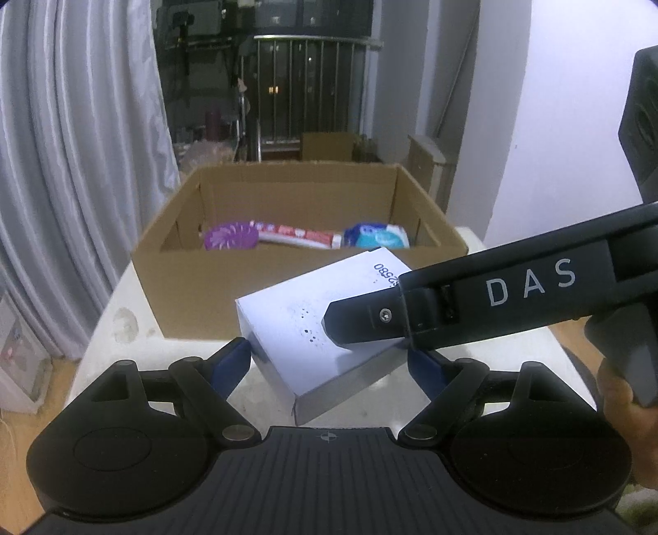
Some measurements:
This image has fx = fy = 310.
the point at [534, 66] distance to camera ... 0.620 meters.
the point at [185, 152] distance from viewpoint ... 0.864 meters.
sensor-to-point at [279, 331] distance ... 0.130 meters.
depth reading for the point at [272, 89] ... 1.789 meters.
